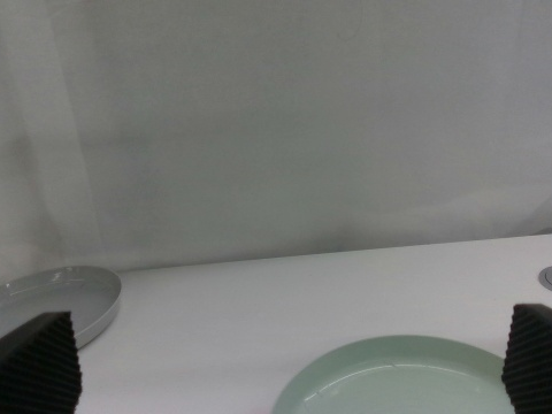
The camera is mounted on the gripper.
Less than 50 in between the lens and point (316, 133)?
Yes.
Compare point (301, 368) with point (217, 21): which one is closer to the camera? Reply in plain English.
I'd say point (301, 368).
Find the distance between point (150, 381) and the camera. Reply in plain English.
About 17.1 in from the camera.
